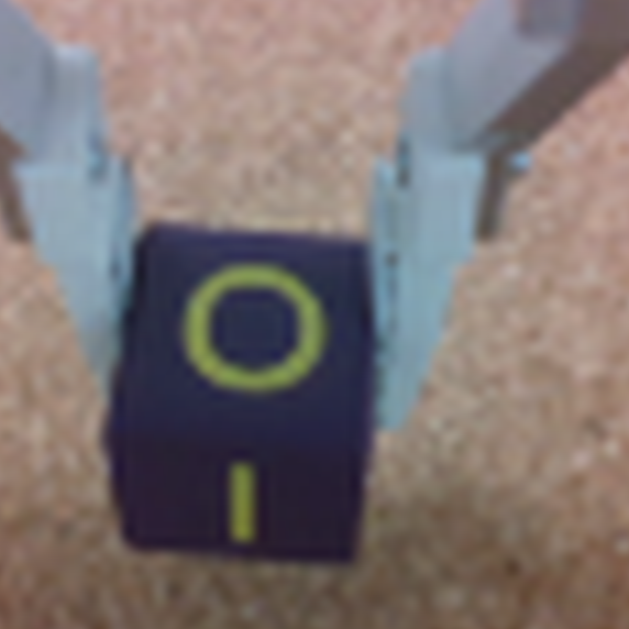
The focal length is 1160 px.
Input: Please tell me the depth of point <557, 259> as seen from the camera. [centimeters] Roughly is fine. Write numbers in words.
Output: Twenty-six centimetres.
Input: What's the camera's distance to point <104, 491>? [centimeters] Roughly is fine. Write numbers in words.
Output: Twenty-one centimetres.
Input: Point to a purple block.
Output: <237, 391>
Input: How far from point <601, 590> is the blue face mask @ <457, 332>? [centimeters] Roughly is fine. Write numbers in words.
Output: Can't see any blue face mask.
